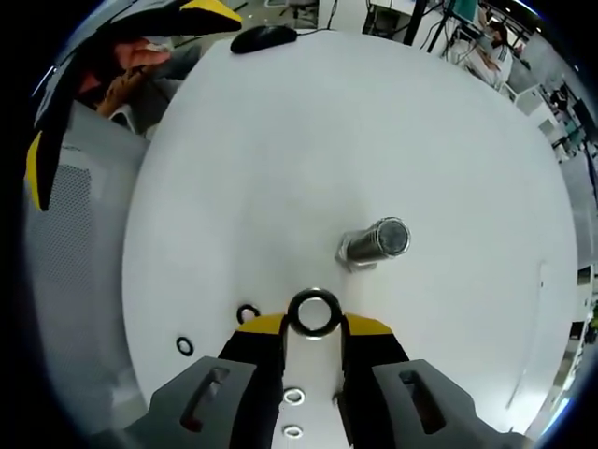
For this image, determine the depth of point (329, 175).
About 0.158 metres.
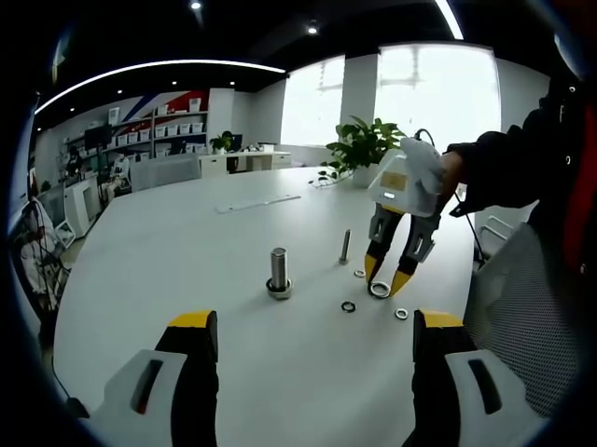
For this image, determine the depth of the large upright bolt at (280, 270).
About 0.230 metres.
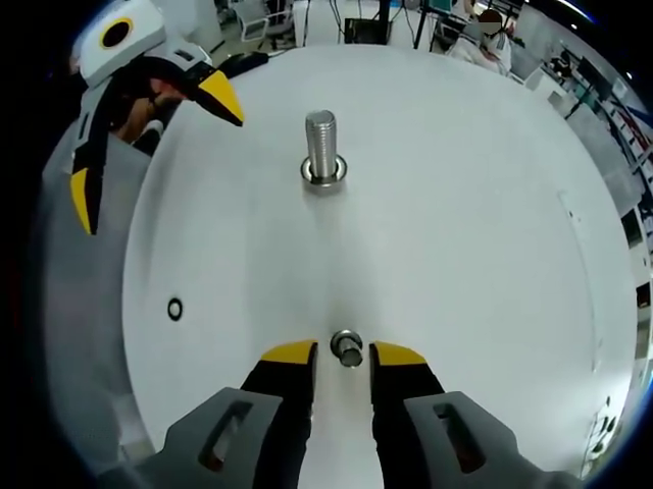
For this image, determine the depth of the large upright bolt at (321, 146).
About 0.125 metres.
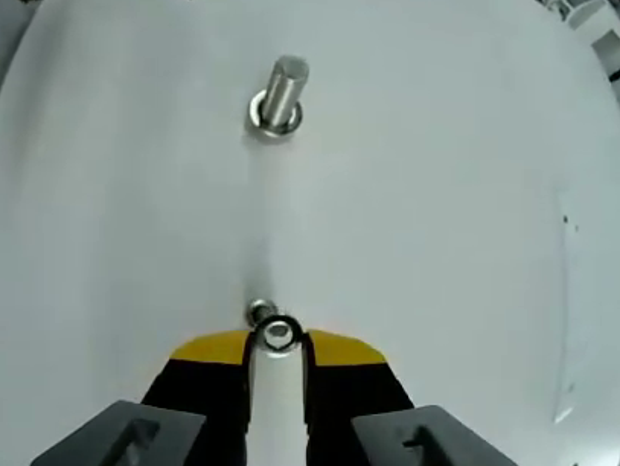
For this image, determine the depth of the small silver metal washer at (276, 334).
About 0.133 metres.
